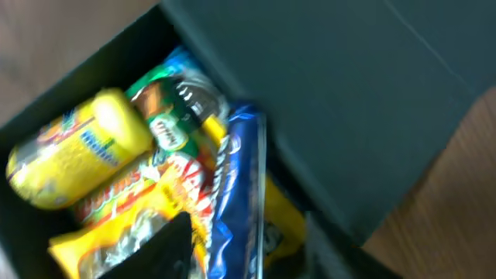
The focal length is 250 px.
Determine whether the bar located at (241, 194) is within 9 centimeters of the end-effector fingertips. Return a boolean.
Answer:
true
